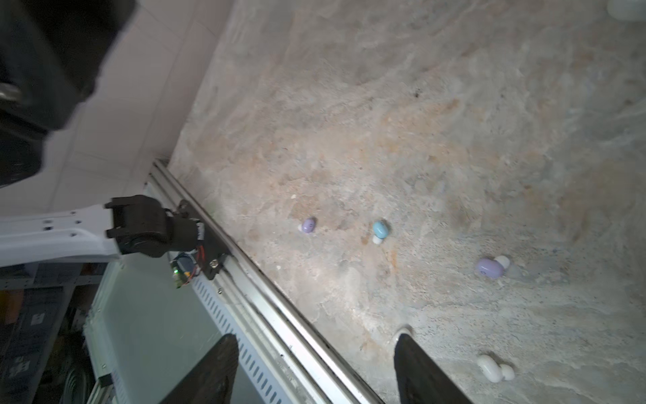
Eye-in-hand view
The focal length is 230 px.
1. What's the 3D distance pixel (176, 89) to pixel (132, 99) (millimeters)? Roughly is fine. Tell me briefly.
A string stretched from pixel (176, 89) to pixel (132, 99) would measure 105 millimeters.
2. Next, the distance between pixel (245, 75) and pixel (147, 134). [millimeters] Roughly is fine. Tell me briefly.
The 3D distance between pixel (245, 75) and pixel (147, 134) comes to 326 millimeters.
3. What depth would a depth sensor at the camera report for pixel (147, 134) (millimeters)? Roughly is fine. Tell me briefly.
Relative to the camera, pixel (147, 134) sits at a depth of 602 millimeters.
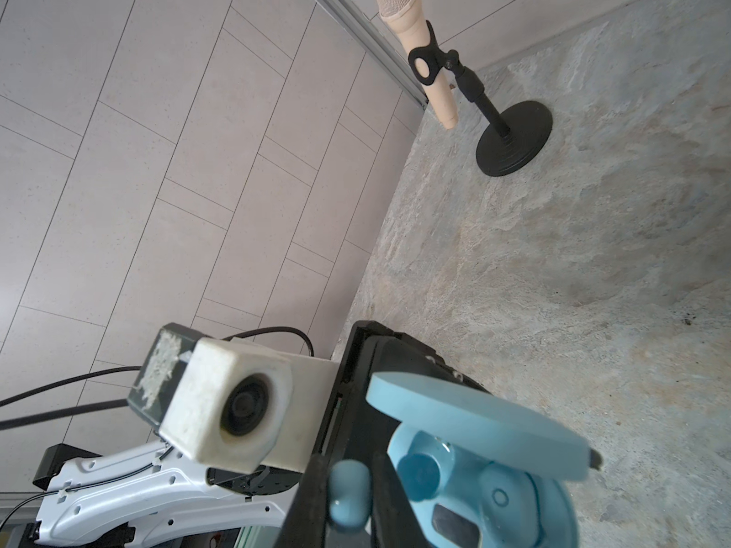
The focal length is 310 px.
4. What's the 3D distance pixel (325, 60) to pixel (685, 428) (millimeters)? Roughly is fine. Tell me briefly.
A string stretched from pixel (325, 60) to pixel (685, 428) would measure 778 millimeters.
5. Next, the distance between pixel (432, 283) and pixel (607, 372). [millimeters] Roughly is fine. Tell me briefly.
The 3D distance between pixel (432, 283) and pixel (607, 372) comes to 271 millimeters.
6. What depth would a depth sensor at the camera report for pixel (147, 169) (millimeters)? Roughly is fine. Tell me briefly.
Relative to the camera, pixel (147, 169) sits at a depth of 532 millimeters.
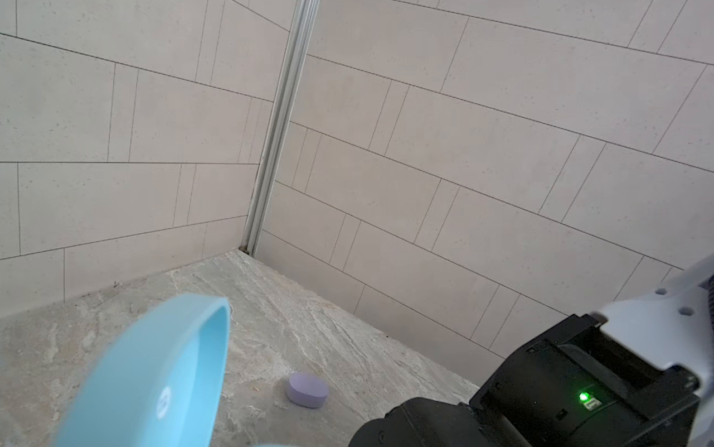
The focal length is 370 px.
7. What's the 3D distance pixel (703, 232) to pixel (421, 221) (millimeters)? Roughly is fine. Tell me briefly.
A string stretched from pixel (703, 232) to pixel (421, 221) would measure 407 millimeters.
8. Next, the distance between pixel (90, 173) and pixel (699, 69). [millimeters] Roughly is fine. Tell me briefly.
The 3D distance between pixel (90, 173) and pixel (699, 69) comes to 883 millimeters.
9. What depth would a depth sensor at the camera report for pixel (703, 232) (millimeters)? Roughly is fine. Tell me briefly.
Relative to the camera, pixel (703, 232) sits at a depth of 664 millimeters.
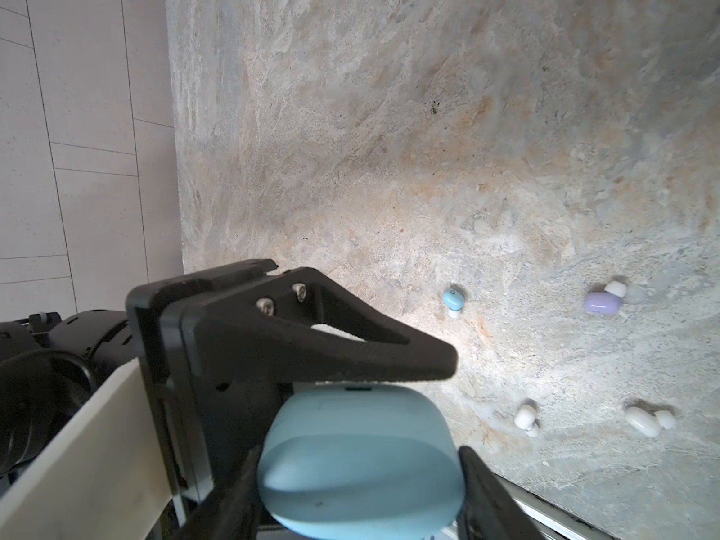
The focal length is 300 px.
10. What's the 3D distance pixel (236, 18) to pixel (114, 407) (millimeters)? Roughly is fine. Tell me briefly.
A string stretched from pixel (236, 18) to pixel (114, 407) would measure 522 millimeters.
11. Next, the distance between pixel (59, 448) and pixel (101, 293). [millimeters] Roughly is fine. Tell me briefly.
The 3D distance between pixel (59, 448) and pixel (101, 293) comes to 672 millimeters.
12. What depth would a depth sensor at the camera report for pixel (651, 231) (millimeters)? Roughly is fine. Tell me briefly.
Relative to the camera, pixel (651, 231) sits at a depth of 220 millimeters.
